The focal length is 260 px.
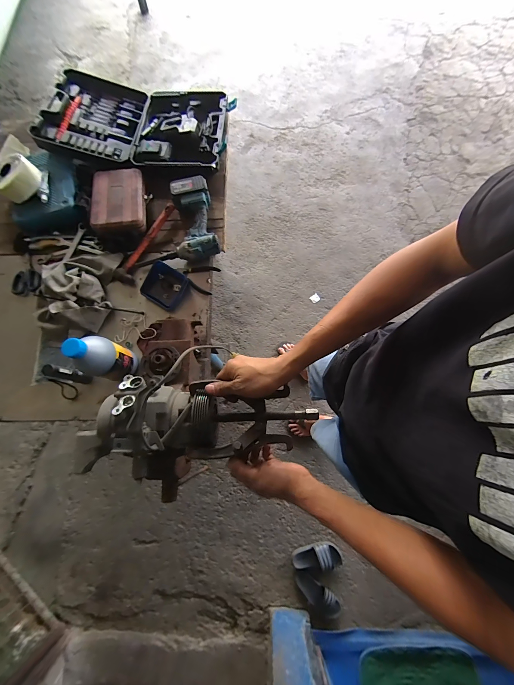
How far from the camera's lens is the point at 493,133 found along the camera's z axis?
5.420 feet

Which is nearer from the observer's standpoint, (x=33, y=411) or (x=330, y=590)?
(x=33, y=411)

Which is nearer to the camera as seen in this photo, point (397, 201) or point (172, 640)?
point (172, 640)

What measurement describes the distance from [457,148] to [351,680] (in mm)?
2841

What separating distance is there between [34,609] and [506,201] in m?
1.97

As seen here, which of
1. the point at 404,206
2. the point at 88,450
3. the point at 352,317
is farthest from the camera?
the point at 404,206

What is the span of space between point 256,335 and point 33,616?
159.0 centimetres

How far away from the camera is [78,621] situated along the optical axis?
117.1 cm

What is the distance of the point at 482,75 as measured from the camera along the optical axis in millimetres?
1739

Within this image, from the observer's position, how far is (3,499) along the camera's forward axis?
50.14 inches

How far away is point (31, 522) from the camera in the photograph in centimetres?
125.4

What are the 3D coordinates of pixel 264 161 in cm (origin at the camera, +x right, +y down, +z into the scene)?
(4.7, -119.0, 171.7)

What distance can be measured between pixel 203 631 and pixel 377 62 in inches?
136.64

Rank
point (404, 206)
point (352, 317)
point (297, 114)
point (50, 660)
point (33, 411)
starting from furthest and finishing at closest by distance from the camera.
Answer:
point (297, 114) > point (404, 206) > point (50, 660) > point (33, 411) > point (352, 317)

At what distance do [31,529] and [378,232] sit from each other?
2.42m

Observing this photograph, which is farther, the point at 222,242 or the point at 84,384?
the point at 222,242

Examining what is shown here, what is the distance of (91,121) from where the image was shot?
86.1cm

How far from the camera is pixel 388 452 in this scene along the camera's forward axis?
14.39 inches

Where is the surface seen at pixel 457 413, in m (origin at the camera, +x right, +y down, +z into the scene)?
(0.191, 0.068, 0.248)

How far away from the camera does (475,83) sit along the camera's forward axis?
1727 mm

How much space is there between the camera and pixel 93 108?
88.7cm

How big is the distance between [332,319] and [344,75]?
2.41 metres

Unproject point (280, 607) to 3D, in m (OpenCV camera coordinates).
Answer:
(0.106, 1.194, 1.172)
